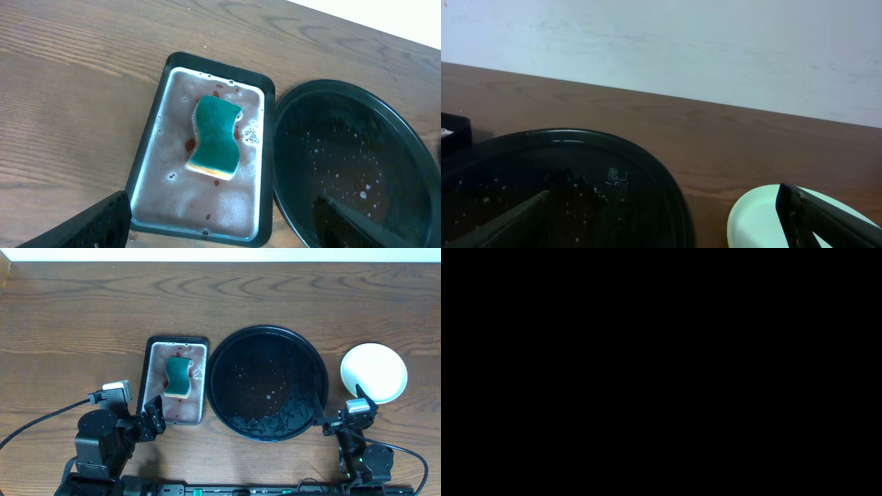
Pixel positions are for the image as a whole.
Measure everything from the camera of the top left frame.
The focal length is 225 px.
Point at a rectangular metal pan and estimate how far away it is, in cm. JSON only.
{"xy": [148, 172], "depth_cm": 30.2}
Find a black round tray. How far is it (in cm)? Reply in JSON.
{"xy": [403, 148], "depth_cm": 45.9}
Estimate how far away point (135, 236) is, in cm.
27.3
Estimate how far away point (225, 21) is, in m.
0.49
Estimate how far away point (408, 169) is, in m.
0.44
